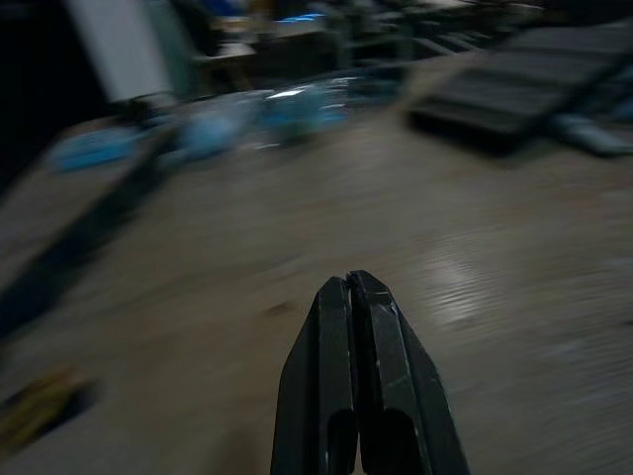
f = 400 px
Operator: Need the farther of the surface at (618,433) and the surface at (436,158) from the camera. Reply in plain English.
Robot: The surface at (436,158) sits farther back.
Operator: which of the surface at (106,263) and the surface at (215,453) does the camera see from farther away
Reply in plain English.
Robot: The surface at (106,263) is more distant.
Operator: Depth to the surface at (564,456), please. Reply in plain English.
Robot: Maybe 15.9 centimetres.
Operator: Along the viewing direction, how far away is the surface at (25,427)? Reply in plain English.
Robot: Roughly 20.0 centimetres.
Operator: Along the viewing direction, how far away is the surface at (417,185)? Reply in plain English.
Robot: Depth: 34.0 centimetres.
